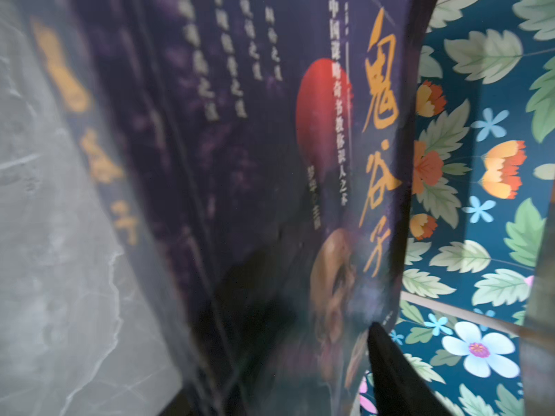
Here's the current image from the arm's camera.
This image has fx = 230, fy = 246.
1. How far does the point at (393,352) lie from the point of view of this shot (inches)?
2.8
2. Give me the range from the camera to the point at (59,113). In inches, please.
4.6
3. Find the depth of the point at (484,106). In inches, please.
9.1
4. For this image, determine the depth of the point at (350,104). In inches, please.
3.5
5. What distance is the point at (326,121) from the camera at (inches)?
3.2
6. Tell me the distance between the point at (59,113) and the point at (484,106). In inches, please.
13.8
7. dist the point at (393,352) to the point at (129,328) (inches)?
5.9
